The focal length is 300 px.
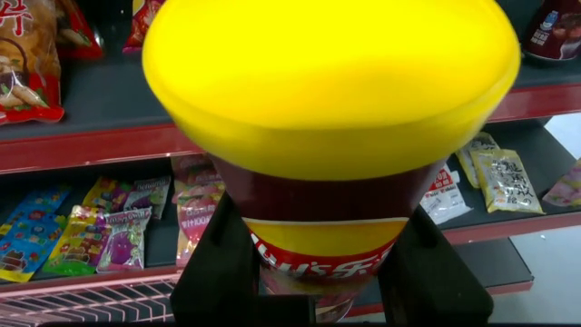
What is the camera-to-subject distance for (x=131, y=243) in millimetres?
667

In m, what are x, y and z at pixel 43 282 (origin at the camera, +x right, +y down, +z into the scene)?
(-0.564, 0.255, 0.669)

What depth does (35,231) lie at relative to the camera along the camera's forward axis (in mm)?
736

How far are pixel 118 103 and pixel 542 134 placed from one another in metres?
1.087

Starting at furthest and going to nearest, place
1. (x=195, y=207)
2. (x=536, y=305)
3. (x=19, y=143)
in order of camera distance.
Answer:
(x=536, y=305) > (x=195, y=207) > (x=19, y=143)

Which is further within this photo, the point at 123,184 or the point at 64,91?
the point at 123,184

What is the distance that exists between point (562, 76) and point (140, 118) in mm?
511

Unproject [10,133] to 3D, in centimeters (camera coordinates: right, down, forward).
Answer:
(-32.7, -4.2, 34.2)

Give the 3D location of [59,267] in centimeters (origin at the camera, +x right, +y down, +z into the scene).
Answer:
(-53.0, 22.3, 67.3)

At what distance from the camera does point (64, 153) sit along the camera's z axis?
0.348m

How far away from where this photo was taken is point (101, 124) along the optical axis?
1.127ft

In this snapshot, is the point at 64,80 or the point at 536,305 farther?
the point at 536,305

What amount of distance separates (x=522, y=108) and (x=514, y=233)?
520 mm

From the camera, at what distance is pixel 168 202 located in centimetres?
75.4

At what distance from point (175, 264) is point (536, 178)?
0.940 metres

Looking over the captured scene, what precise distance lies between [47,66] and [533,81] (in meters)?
0.604

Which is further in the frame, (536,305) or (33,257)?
(536,305)

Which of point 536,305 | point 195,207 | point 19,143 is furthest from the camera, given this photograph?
point 536,305

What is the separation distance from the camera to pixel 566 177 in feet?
2.240

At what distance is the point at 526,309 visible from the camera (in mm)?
1027

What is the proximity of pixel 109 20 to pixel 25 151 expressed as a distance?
284 mm

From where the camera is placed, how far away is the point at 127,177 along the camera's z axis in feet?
2.690

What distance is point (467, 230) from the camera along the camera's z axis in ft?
2.320
